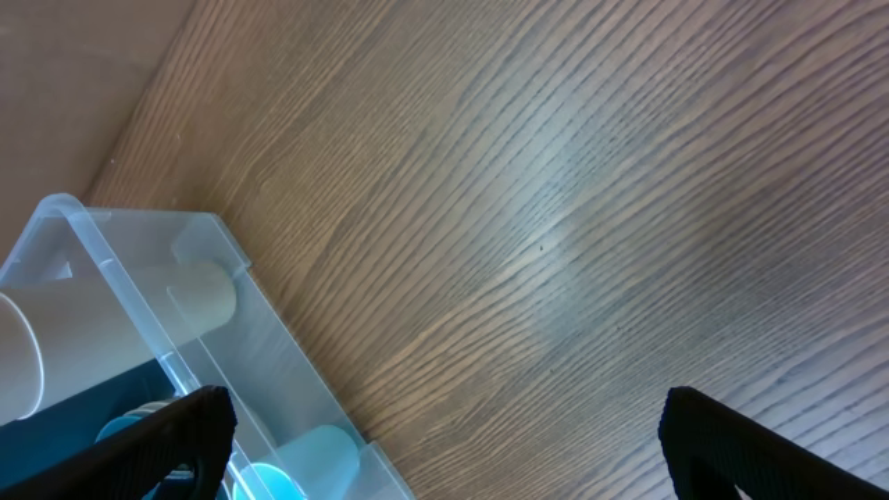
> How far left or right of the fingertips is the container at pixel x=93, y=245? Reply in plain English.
The off-center distance of the container from the gripper centerline is 24.4 centimetres to the left.
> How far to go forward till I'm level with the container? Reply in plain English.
The approach depth from the fingertips to the container is about 21.1 centimetres.
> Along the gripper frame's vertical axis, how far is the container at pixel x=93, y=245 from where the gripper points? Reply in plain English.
The TCP, moving up or down in the gripper's own frame to center on the container at pixel x=93, y=245, needs to go 5.7 centimetres down.
